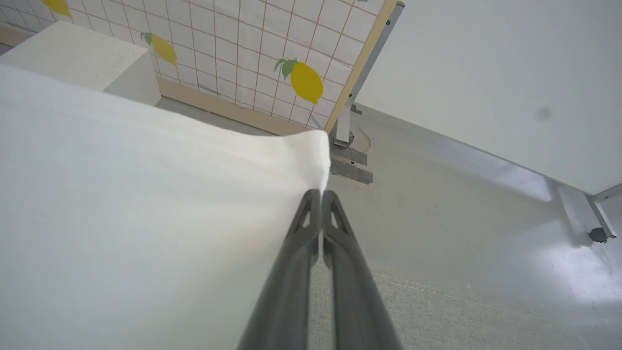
Seen from the camera, the plain white wall near (486,73) lies at a depth of 62.3 centimetres.
From where the picture was taken, the spot at (449,149) is about 93.3 centimetres away.
A straight line from the plain white wall near (486,73) to the spot at (372,139) would be 35.8 centimetres long.
The camera is separated from the spot at (540,246) by 78.6 centimetres.
From the lens, the spot at (411,121) is about 79.9 centimetres away.
Looking through the camera, the spot at (558,84) is about 60.5 centimetres away.
The camera depth at the spot at (509,235) is 77.9 centimetres.
In this image, the depth of the spot at (372,139) is roughly 83.1 centimetres.
